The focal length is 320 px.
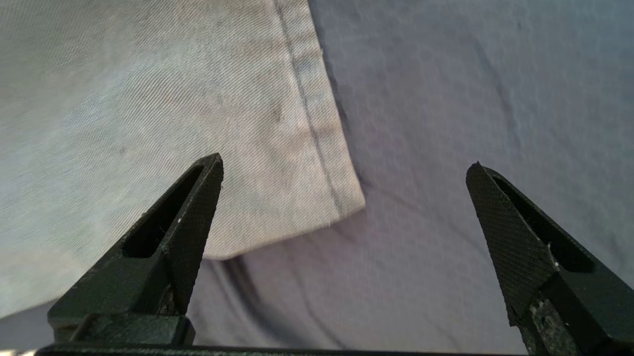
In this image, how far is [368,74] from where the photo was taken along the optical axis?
0.172 metres

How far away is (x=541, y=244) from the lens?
7.9 centimetres

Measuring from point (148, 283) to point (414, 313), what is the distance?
178 mm

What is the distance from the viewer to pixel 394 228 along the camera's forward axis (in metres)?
0.189

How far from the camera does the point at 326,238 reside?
0.194m

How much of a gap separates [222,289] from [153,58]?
5.86 inches

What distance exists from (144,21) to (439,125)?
0.555 feet

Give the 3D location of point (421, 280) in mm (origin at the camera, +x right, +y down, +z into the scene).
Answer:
(64, 63, 196)

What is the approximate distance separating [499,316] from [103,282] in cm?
21.6

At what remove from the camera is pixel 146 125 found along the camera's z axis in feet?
0.605

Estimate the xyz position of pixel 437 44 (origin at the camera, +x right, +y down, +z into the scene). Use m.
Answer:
(0.061, -0.069, 0.163)

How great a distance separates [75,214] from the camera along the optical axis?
205 millimetres

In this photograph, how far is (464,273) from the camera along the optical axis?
192 mm

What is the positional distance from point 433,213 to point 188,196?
0.464 feet

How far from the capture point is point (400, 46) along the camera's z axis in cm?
16.6

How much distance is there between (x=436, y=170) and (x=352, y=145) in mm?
50

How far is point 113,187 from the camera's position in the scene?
199 millimetres

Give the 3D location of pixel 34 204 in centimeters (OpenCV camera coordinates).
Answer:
(-18.8, 1.7, 20.9)
